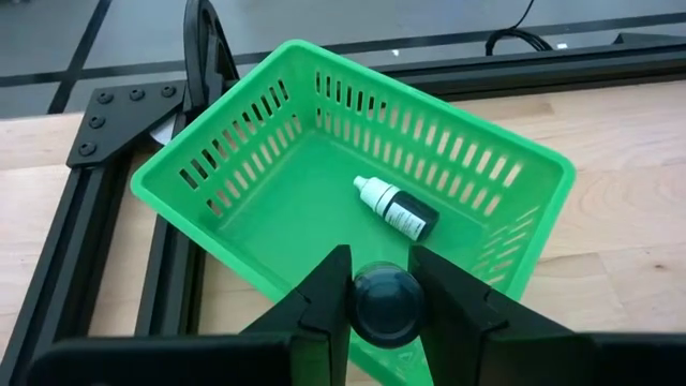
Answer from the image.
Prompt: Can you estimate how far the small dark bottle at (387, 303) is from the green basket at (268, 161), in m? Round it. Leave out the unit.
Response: 0.14

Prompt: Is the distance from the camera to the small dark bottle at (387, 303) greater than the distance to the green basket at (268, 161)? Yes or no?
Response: No

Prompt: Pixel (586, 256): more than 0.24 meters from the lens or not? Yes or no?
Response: No

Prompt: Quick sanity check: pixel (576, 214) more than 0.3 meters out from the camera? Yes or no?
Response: No

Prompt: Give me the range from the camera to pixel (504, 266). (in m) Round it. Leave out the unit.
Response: 0.14

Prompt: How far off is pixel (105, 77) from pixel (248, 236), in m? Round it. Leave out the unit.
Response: 1.69

